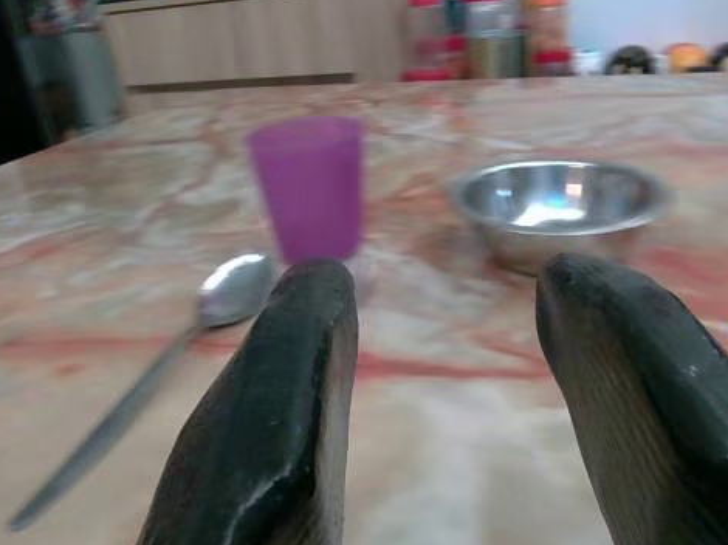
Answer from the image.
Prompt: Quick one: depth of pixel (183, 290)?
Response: about 40.0 centimeters

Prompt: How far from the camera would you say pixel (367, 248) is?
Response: about 42.6 centimeters

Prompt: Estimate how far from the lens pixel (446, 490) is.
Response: about 22.9 centimeters

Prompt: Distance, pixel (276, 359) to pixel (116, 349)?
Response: about 30.2 centimeters

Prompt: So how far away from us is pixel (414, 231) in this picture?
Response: about 44.1 centimeters

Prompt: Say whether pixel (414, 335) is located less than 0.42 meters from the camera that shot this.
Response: yes

